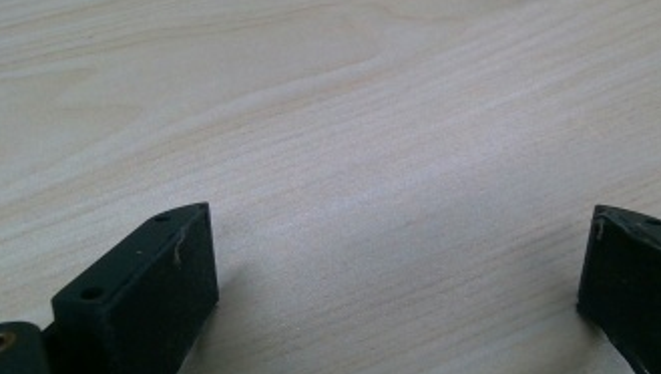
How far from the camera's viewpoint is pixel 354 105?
0.127 metres

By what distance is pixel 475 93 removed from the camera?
12.7 centimetres

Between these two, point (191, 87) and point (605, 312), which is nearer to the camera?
point (605, 312)

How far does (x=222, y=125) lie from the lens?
0.127 meters

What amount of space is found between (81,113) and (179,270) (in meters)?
0.081

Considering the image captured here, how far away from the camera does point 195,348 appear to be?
98 millimetres

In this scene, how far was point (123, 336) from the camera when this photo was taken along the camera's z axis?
0.062 m

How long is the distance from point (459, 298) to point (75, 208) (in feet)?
0.328

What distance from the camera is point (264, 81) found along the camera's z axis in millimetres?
134

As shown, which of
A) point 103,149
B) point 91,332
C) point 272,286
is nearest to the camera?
point 91,332

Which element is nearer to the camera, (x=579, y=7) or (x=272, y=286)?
(x=272, y=286)

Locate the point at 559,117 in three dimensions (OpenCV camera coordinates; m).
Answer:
(0.066, -0.020, 0.121)

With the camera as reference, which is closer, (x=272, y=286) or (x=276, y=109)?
(x=272, y=286)

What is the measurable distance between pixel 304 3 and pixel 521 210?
98 mm

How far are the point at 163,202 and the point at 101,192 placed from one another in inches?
0.69

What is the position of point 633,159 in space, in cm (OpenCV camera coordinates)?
(8.3, -0.7, 11.3)

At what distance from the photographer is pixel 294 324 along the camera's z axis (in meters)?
0.098

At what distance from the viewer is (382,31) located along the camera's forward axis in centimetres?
14.1

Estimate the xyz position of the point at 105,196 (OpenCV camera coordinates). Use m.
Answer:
(-0.059, 0.002, 0.118)

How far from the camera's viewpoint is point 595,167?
11.3 centimetres

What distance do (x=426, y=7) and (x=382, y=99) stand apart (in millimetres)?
43

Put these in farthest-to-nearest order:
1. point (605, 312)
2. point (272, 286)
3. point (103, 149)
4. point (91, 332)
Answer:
point (103, 149)
point (272, 286)
point (605, 312)
point (91, 332)

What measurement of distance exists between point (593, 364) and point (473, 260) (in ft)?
0.112
